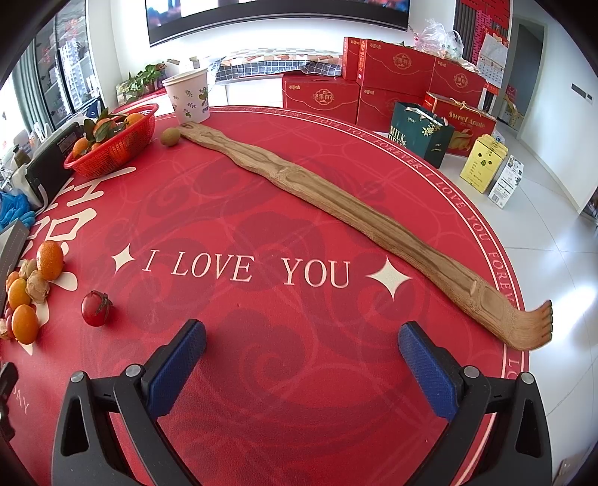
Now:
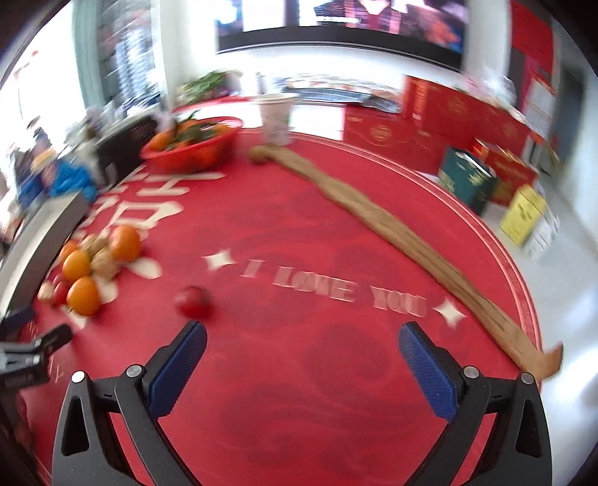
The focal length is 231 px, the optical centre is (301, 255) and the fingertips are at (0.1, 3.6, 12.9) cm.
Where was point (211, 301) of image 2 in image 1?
[112, 304]
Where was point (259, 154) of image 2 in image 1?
[169, 136]
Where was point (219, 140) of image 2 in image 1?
[128, 131]
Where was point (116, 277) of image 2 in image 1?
[47, 298]
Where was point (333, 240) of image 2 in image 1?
[237, 212]
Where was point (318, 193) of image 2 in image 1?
[228, 163]
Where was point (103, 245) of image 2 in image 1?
[34, 267]
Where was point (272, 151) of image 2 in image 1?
[183, 130]
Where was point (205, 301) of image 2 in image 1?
[103, 306]
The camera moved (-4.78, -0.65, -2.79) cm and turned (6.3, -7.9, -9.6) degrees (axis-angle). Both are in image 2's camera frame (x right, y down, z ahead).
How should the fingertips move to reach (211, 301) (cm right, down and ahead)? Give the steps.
Match in image 1: (112, 304)
Lens distortion: too large to triangulate
Estimated depth ≈ 16.0 cm
Right of the camera ≈ -6.7 cm
Down from the camera ≈ 3.4 cm
Offset = (right, down, depth) - fingertips = (-6.7, 3.4, 16.0) - (0.1, 3.6, 12.9) = (-6.8, -0.2, 3.1) cm
Is that point where the fingertips would close? no
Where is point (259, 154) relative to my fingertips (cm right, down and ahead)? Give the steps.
Match in image 1: (169, 136)
Lens distortion: too large to triangulate
Estimated depth ≈ 29.1 cm
Right of the camera ≈ -5.7 cm
Down from the camera ≈ -13.9 cm
Offset = (right, down, depth) - fingertips = (-5.7, -13.9, 29.1) - (0.1, 3.6, 12.9) = (-5.8, -17.5, 16.2) cm
Is that point where the fingertips would close? no
